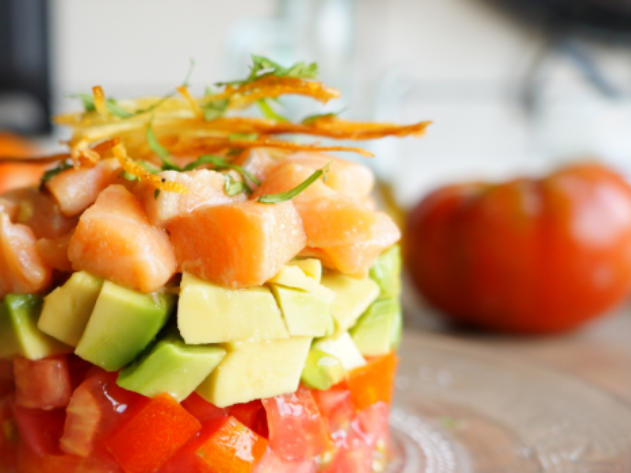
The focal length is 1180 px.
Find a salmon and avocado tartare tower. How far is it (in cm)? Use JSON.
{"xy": [191, 305], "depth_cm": 21.3}
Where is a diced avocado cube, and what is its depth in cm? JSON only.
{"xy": [226, 313], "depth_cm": 21.5}
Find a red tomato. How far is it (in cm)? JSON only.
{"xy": [532, 248], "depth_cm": 37.4}
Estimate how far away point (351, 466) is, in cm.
24.0
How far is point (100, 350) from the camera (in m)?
0.217
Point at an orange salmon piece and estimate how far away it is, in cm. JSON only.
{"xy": [237, 241], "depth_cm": 21.2}
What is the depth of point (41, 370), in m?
0.226
